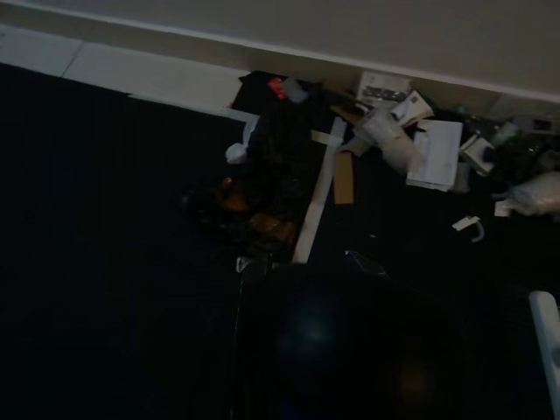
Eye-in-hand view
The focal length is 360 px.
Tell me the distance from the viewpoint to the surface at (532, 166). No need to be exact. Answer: 26 inches
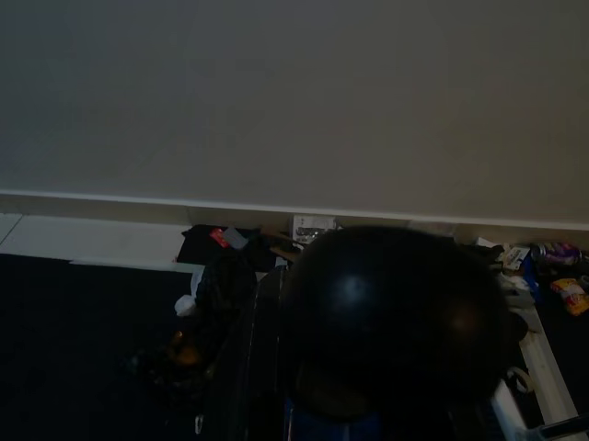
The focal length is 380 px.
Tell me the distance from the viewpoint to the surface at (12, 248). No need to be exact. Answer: 36 inches
